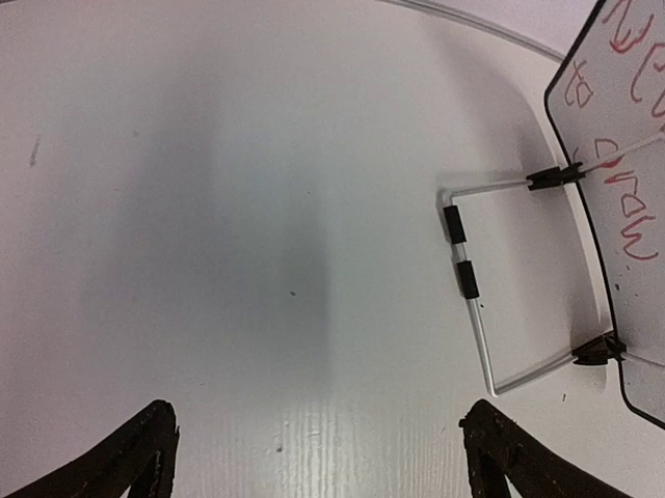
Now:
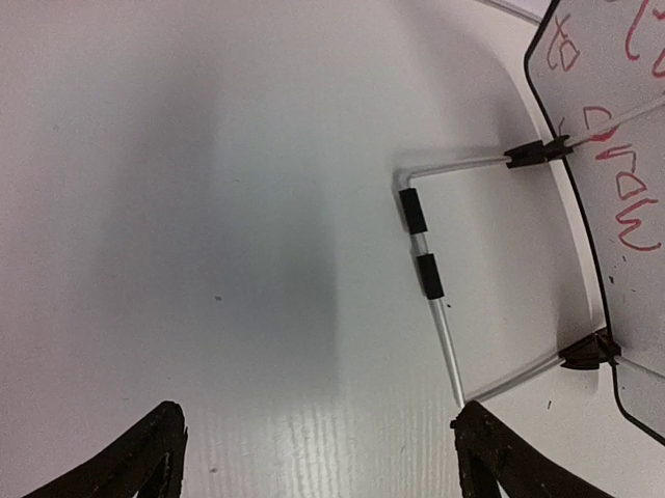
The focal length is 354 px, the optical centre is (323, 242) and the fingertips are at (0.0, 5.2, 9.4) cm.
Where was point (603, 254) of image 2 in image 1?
[609, 265]
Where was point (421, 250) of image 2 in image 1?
[461, 258]
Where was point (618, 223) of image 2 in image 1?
[623, 237]
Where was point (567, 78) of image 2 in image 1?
[582, 113]
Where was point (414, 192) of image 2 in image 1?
[455, 209]
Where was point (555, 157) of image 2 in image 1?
[569, 181]
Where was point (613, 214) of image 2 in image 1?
[618, 229]
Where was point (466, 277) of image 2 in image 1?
[496, 281]
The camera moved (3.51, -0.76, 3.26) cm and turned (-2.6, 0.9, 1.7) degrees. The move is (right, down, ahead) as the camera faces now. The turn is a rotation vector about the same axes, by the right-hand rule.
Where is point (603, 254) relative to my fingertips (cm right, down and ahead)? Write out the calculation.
Match in image 1: (609, 265)
Lens distortion: too large to triangulate
Depth ≈ 20.0 cm
Right of the camera ≈ 20.1 cm
Down from the camera ≈ 0.9 cm
Offset = (right, down, depth) - fingertips = (20.1, 0.9, 20.0) - (0.0, 5.2, 9.4) = (20.1, -4.3, 10.6) cm
If I closed now, would that point be between the fingertips? no
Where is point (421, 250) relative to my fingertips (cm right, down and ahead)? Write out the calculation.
Match in image 1: (461, 258)
Lens distortion: too large to triangulate
Depth ≈ 21.1 cm
Right of the camera ≈ 6.0 cm
Down from the camera ≈ 0.5 cm
Offset = (right, down, depth) - fingertips = (6.0, 0.5, 21.1) - (0.0, 5.2, 9.4) = (6.0, -4.7, 11.7) cm
If I closed now, would that point be between the fingertips? no
